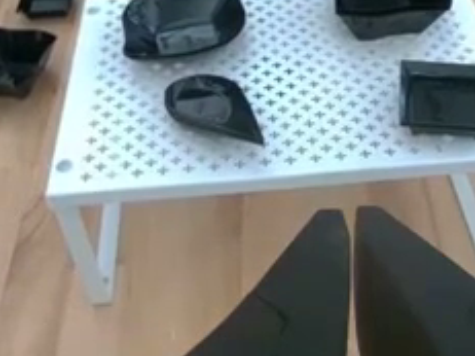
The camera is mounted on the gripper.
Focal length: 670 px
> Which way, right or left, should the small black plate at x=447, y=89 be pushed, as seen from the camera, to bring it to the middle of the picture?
Left.
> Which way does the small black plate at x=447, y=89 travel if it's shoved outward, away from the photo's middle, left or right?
Right.
